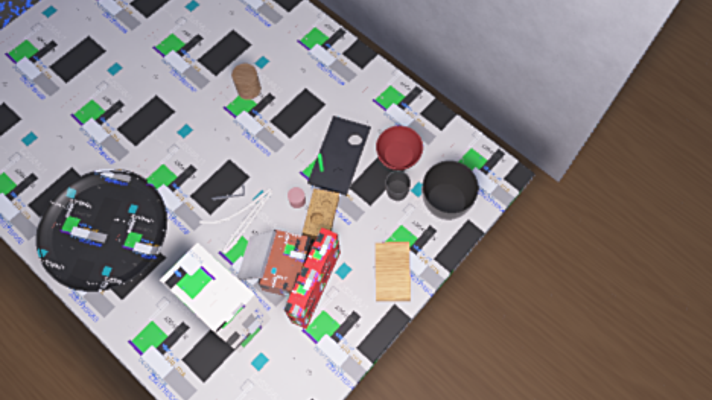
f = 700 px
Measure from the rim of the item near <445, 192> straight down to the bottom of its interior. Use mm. 67 millimetres
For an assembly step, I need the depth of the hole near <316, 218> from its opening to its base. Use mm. 17 millimetres
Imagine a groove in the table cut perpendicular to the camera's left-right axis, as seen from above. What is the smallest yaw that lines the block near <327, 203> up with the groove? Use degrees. 15°
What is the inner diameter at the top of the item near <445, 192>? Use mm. 88 millimetres
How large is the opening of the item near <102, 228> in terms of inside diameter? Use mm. 200 millimetres
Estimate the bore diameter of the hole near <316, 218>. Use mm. 22 millimetres
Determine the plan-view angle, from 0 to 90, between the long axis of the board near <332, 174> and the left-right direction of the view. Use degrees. 72°
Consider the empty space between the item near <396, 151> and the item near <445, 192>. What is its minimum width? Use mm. 34 millimetres
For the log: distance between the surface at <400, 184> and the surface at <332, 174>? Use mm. 117 millimetres
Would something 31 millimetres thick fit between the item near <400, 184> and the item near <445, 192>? No
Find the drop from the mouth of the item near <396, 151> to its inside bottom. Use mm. 31 millimetres
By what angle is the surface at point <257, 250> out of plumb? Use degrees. 37°
